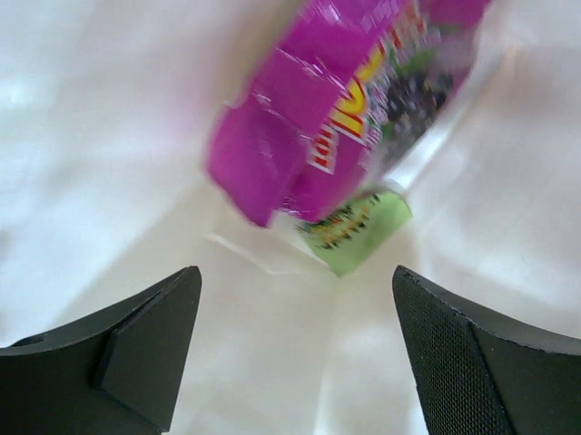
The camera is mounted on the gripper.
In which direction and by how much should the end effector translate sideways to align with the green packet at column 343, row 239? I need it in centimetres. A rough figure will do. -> It's 4 cm right.
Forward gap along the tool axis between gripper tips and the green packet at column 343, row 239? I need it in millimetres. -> Estimated 97 mm.
